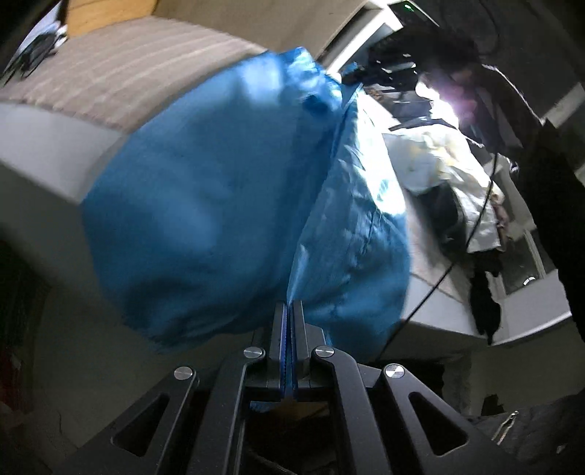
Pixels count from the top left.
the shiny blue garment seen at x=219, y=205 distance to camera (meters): 0.14
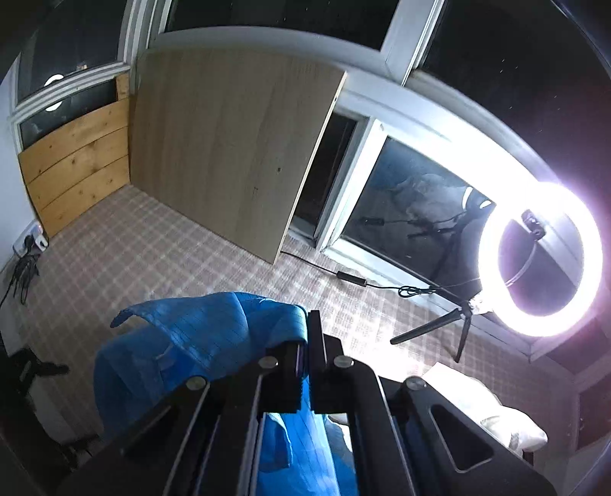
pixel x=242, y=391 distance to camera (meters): 0.06
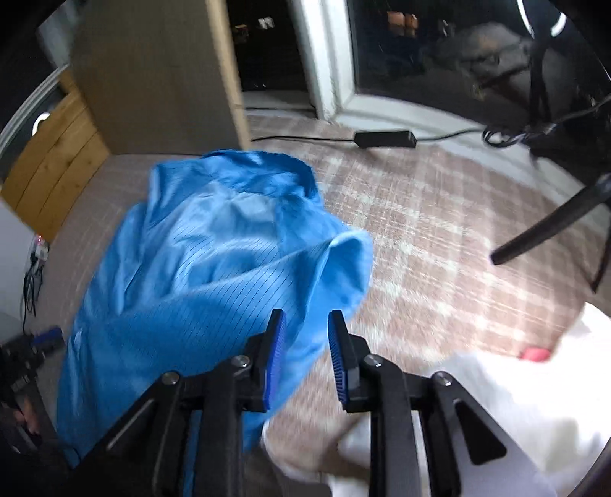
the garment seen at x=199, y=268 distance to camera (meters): 0.21
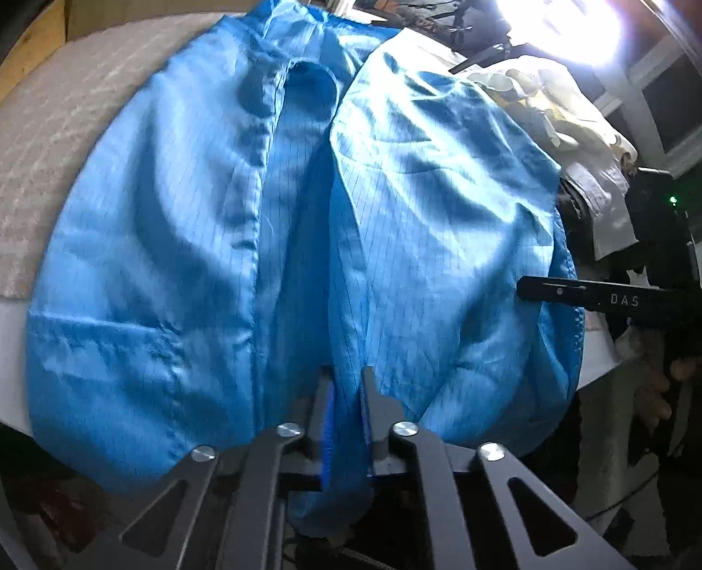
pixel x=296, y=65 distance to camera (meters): 0.19
